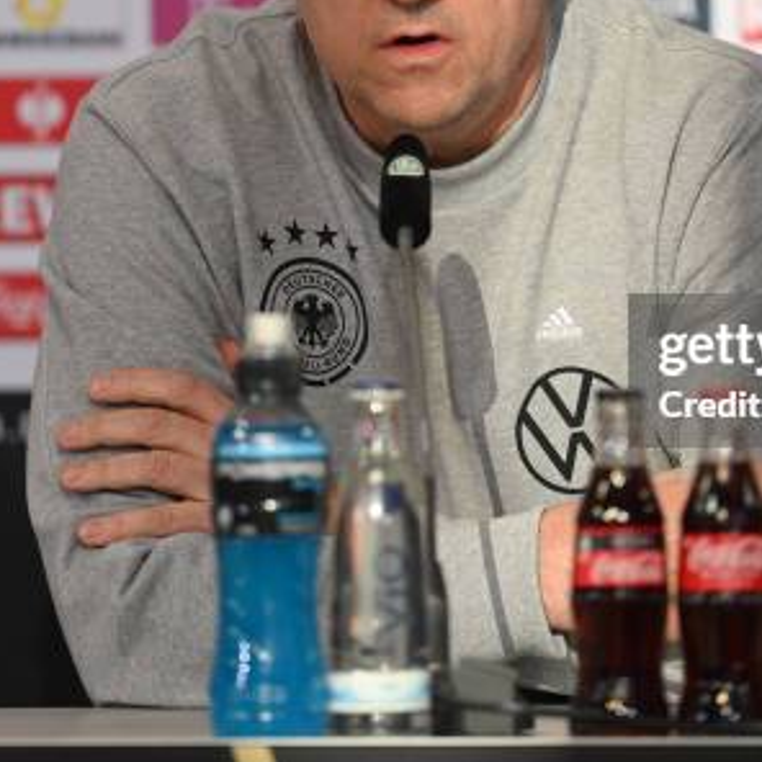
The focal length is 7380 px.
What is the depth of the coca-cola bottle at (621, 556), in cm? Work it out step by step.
Edges: (621, 388), (619, 722)
True span across the view ≈ 19.1 cm
Span in the image = √((621 - 619)² + (722 - 388)²) = 334 px
Depth = focal length × true span / span in the image = 7380 × 19.1 / 334 = 422.0 cm
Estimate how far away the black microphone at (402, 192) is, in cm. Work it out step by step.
Edges: (407, 135), (404, 249)
True span across the view ≈ 6.8 cm
Span in the image = √((407 - 404)² + (249 - 135)²) = 114 px
Depth = focal length × true span / span in the image = 7380 × 6.8 / 114 = 440.2 cm
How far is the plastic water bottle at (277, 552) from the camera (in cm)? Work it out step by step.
Edges: (270, 313), (270, 738)
True span across the view ≈ 24.3 cm
Span in the image = 738 - 313 = 425 px
Depth = focal length × true span / span in the image = 7380 × 24.3 / 425 = 422.0 cm
